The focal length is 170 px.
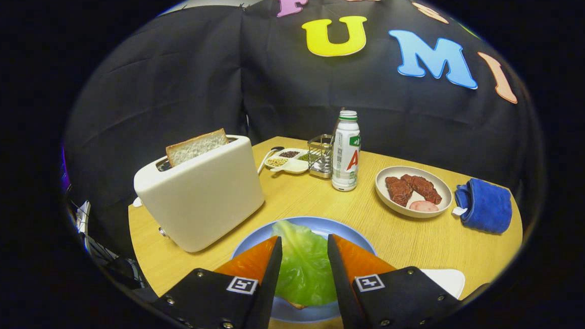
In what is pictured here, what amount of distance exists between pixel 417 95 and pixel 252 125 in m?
0.887

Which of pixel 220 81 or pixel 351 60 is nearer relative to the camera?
pixel 351 60

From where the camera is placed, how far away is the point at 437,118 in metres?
0.398

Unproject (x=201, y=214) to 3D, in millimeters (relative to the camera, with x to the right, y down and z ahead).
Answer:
(-151, 89, 229)

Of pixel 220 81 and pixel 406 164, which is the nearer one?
pixel 406 164

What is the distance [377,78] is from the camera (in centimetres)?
47.8

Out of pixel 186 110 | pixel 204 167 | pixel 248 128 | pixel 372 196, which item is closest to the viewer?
pixel 204 167

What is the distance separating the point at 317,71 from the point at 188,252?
80.7cm

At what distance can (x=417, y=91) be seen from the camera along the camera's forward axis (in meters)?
0.407

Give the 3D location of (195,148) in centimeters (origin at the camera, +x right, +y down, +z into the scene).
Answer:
(-16.3, -3.3, 24.1)

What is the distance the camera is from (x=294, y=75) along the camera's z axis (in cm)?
66.1

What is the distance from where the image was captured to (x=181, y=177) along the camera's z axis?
193 millimetres

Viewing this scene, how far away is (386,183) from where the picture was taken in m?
0.366

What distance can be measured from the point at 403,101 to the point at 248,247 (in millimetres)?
674

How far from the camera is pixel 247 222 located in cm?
31.8

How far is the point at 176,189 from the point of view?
190 millimetres

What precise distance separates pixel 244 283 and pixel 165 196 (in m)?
0.194
